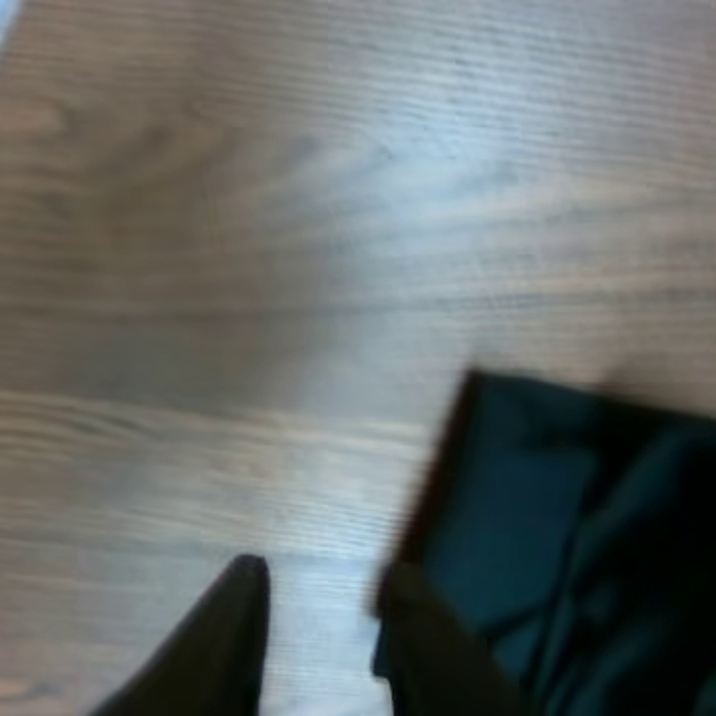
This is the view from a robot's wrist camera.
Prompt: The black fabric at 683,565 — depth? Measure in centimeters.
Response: 29.5

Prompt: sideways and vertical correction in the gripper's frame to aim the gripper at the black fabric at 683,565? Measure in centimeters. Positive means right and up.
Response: [16.2, -14.3]

